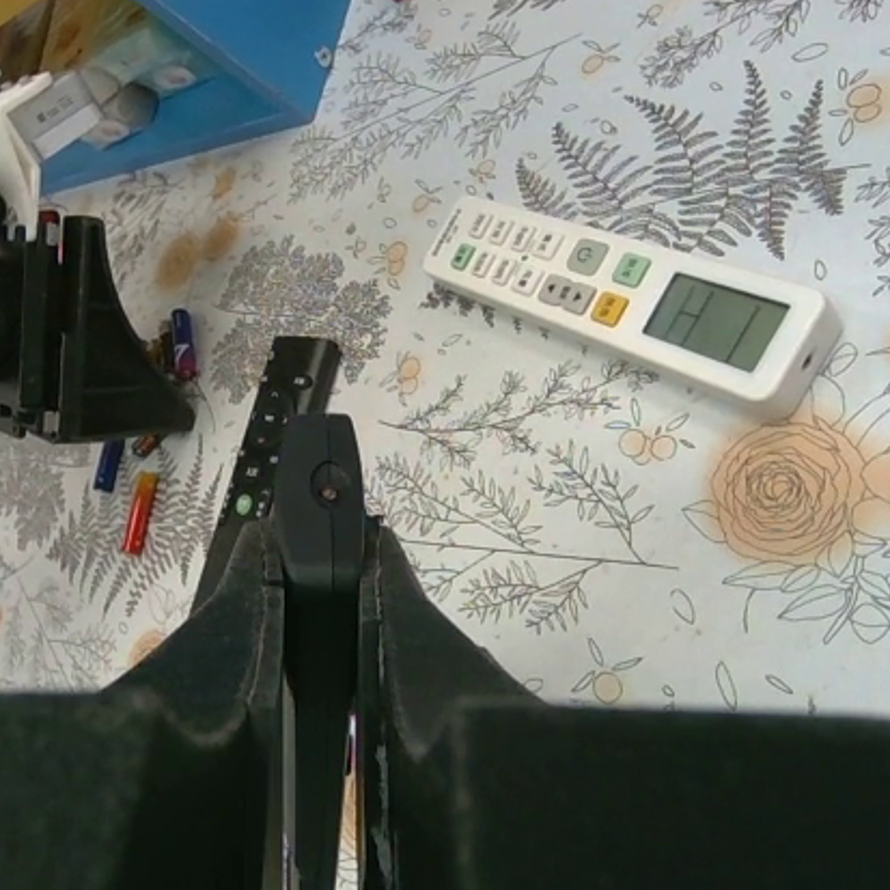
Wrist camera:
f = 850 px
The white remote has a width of 35 millimetres.
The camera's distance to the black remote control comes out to 373 millimetres.
